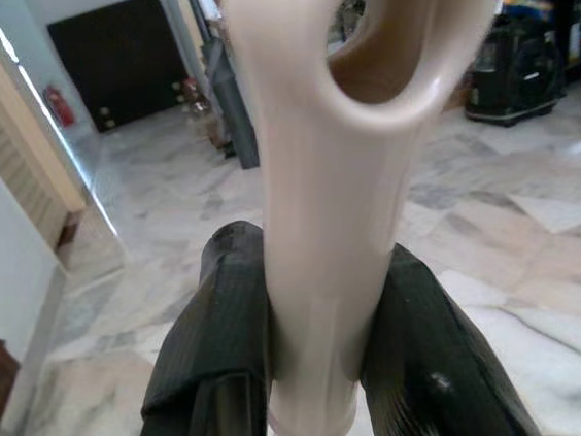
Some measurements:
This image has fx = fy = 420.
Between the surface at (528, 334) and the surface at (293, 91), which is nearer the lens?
Looks like the surface at (293, 91).
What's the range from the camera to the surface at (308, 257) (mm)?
It's about 62 mm away.
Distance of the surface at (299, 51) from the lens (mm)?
It's roughly 66 mm from the lens.
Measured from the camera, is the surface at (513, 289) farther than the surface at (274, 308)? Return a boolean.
True
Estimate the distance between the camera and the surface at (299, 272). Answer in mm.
It's roughly 64 mm from the lens.
